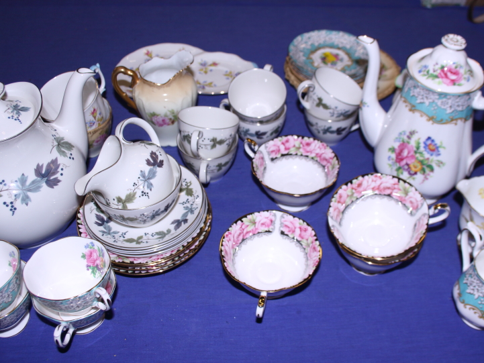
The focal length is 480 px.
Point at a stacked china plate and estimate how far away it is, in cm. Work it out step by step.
Pixel: (154, 237)
Endpoints: (80, 235), (210, 219)
Size in pixels = sqrt((210 - 80)^2 + (235 - 219)^2) = 131 px
True size ≈ 14.8 cm
Depth = focal length * true size / size in pixels = 480 * 14.8 / 131 = 54.2 cm
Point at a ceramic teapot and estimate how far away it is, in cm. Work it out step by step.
Pixel: (433, 116)
Endpoints: (376, 168), (482, 70)
Size in pixels = sqrt((482 - 376)^2 + (168 - 70)^2) = 144 px
True size ≈ 17.1 cm
Depth = focal length * true size / size in pixels = 480 * 17.1 / 144 = 57.0 cm
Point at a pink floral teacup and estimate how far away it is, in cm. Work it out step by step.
Pixel: (380, 221)
Endpoints: (331, 227), (449, 213)
Size in pixels = sqrt((449 - 331)^2 + (227 - 213)^2) = 119 px
True size ≈ 14.7 cm
Depth = focal length * true size / size in pixels = 480 * 14.7 / 119 = 59.3 cm
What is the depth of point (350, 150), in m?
0.70
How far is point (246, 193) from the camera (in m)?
0.65
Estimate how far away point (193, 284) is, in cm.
55.9
